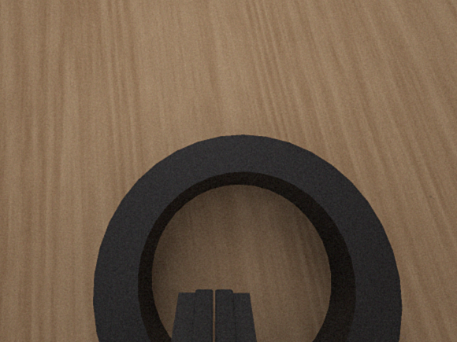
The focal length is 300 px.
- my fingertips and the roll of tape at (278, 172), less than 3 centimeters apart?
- no
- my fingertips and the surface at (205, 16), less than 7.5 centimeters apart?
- no
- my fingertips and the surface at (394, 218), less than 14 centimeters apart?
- yes
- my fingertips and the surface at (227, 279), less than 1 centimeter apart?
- no
